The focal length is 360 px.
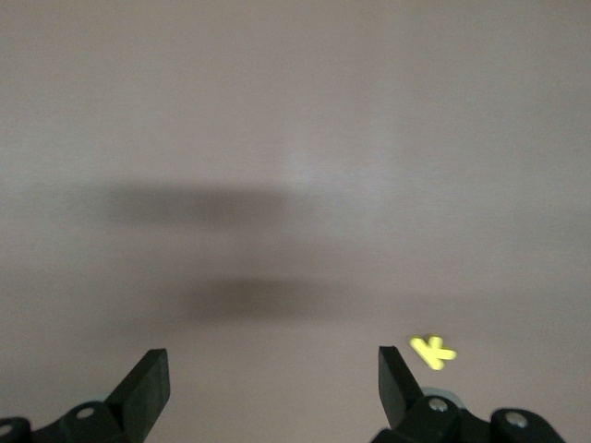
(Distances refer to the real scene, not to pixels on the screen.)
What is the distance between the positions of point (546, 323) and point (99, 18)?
0.436 m

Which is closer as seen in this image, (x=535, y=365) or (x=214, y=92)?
(x=214, y=92)

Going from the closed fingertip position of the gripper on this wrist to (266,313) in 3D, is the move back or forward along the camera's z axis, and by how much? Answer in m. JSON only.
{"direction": "forward", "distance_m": 0.129}

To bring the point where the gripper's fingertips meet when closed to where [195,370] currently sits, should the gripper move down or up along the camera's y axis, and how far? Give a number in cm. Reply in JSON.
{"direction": "down", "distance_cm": 6.3}

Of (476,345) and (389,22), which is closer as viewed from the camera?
(389,22)

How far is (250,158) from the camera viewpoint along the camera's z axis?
28.3 centimetres

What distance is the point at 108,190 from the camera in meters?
0.282

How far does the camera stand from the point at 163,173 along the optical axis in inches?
11.11

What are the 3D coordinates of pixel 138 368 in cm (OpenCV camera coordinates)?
(-5.8, 5.3, 12.9)

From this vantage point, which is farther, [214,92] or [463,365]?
[463,365]

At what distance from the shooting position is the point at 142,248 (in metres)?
0.286

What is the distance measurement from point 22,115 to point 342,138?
251mm

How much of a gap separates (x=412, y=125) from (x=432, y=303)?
146 millimetres

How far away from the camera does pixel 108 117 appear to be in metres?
0.278

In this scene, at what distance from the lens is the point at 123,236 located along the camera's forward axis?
0.285 meters

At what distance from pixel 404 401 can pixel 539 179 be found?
0.257 m

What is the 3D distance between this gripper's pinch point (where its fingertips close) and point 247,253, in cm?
13.3

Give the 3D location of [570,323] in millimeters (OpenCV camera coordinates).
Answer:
(230, 85, 299)

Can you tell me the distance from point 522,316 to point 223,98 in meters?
0.303

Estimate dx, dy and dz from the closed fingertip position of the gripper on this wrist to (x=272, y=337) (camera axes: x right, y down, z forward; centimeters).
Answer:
(-0.9, 3.4, 13.0)

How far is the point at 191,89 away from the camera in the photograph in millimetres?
278

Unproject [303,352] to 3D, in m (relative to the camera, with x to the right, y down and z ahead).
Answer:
(0.005, 0.107, 0.295)

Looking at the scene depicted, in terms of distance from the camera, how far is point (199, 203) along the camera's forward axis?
28.5 cm

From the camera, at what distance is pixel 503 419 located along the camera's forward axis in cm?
9.5

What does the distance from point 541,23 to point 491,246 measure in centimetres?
18.1
